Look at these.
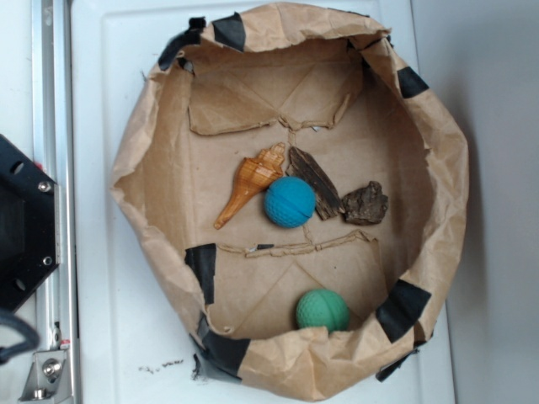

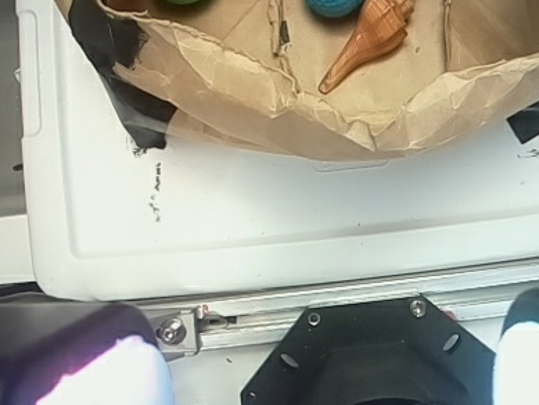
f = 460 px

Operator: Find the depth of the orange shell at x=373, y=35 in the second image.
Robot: around 26 cm
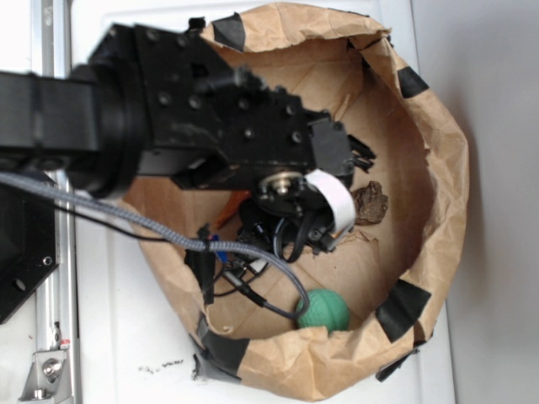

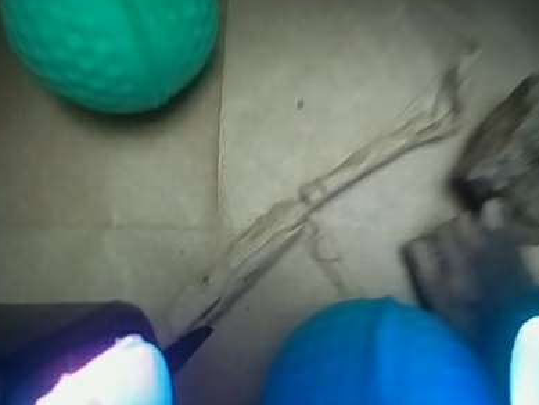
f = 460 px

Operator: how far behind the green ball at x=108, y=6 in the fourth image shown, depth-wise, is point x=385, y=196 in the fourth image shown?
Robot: around 3 cm
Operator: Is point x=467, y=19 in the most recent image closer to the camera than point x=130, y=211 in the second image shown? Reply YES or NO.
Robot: YES
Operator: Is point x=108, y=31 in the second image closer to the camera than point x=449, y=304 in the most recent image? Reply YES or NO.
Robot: NO
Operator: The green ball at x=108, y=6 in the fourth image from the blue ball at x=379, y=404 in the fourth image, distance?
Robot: around 7 cm
